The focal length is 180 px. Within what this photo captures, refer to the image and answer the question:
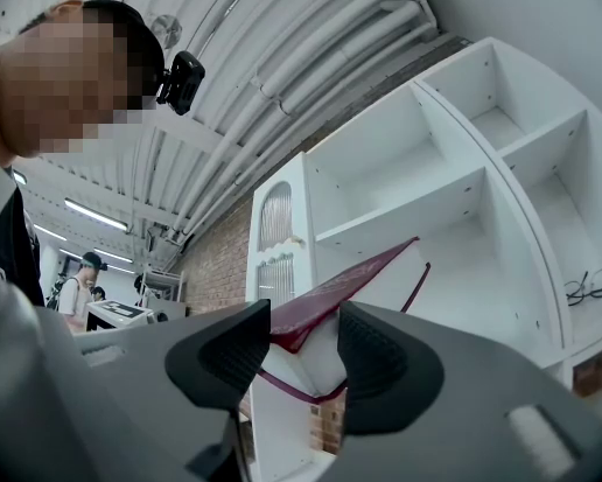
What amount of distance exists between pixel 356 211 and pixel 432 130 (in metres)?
0.369

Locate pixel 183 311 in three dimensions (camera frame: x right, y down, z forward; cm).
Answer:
(-161.3, 99.8, 215.6)

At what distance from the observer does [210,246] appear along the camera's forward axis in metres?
2.117

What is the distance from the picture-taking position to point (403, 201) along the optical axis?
290 mm

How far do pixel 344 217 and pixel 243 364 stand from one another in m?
0.566

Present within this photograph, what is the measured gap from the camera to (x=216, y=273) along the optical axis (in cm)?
173.6

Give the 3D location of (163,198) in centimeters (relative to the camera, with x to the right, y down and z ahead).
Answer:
(-222.6, -62.4, 240.2)

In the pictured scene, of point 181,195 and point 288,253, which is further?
point 181,195

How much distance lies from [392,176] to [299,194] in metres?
0.338

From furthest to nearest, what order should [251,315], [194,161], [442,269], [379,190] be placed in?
[194,161] > [379,190] > [442,269] > [251,315]

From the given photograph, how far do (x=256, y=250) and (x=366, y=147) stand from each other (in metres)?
0.507

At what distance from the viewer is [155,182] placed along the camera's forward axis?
2042 mm

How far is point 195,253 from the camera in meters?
2.662

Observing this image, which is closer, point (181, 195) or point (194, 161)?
point (194, 161)

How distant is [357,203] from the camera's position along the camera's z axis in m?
0.626

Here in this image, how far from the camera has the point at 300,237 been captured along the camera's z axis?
1.455 ft

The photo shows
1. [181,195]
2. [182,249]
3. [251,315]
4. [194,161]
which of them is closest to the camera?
[251,315]

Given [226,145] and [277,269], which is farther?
[226,145]

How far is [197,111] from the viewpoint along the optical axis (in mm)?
1184

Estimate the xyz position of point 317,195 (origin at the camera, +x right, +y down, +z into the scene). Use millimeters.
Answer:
(51, -138, 519)

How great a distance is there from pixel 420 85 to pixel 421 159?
9.59 inches

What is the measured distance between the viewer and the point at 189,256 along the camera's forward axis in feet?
9.786

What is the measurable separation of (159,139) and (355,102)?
1.953 metres
